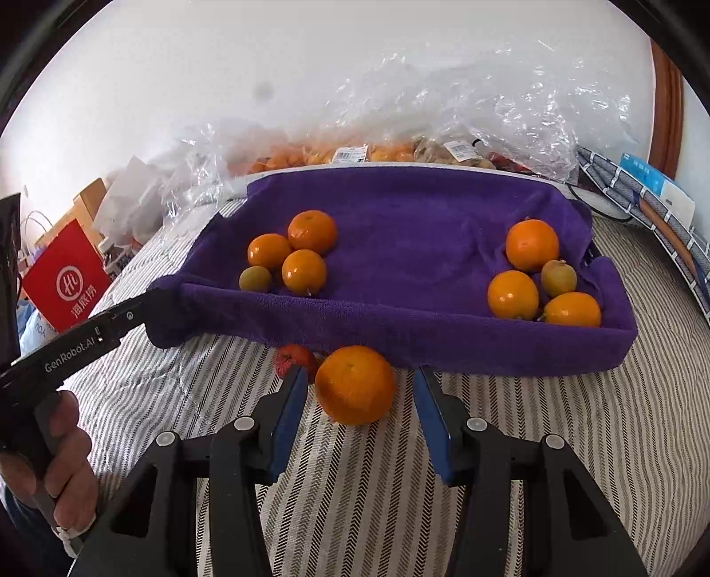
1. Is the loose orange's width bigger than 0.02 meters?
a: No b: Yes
b: Yes
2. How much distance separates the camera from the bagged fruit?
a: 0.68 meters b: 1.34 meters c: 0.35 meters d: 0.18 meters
c: 0.35 meters
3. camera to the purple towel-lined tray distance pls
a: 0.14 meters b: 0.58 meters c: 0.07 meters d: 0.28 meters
a: 0.14 meters
